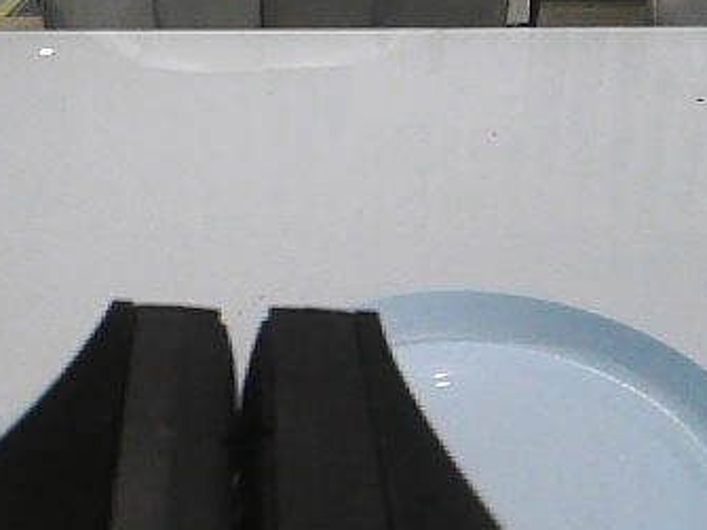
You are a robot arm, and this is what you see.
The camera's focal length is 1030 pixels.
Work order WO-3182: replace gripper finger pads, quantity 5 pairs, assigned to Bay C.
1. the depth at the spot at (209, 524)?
About 8.2 cm
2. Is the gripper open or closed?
Closed, or very nearly so
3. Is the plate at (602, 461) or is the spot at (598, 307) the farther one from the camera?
The spot at (598, 307)
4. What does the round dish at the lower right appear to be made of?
Glossy plastic or glazed ceramic
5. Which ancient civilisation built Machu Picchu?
Machu Picchu was built by the Inca civilisation in the fifteenth century.
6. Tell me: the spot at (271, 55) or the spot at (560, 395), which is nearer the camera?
The spot at (560, 395)
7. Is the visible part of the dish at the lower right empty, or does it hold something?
Empty
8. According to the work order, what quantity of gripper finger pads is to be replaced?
5 pairs
